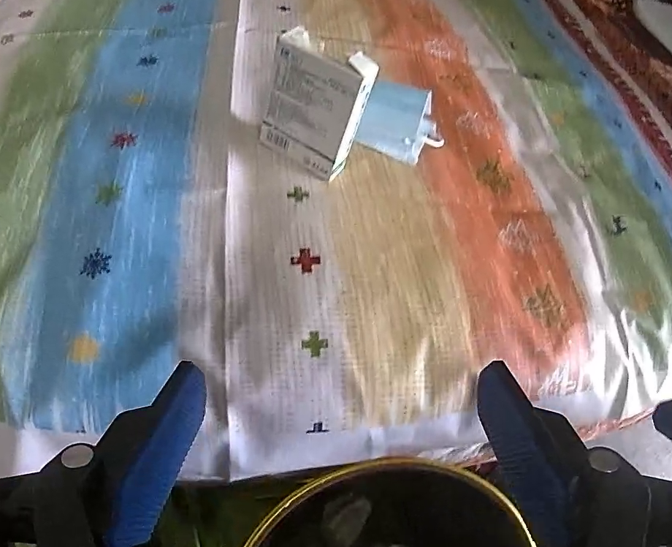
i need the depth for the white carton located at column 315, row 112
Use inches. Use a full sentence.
In camera coordinates, the white carton located at column 315, row 112 has a depth of 12.2 in.
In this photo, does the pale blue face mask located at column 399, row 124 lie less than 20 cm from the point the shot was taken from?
No.
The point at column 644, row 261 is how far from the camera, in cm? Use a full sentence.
The camera sees the point at column 644, row 261 at a depth of 40.4 cm.
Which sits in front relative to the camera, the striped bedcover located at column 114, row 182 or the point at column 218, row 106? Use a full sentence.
Of the striped bedcover located at column 114, row 182 and the point at column 218, row 106, the camera is closer to the striped bedcover located at column 114, row 182.
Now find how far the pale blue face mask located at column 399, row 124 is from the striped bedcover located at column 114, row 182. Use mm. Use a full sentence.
Measured in 3D, the distance from the striped bedcover located at column 114, row 182 to the pale blue face mask located at column 399, row 124 is 248 mm.
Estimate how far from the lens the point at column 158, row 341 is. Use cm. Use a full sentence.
The point at column 158, row 341 is at a depth of 26.0 cm.
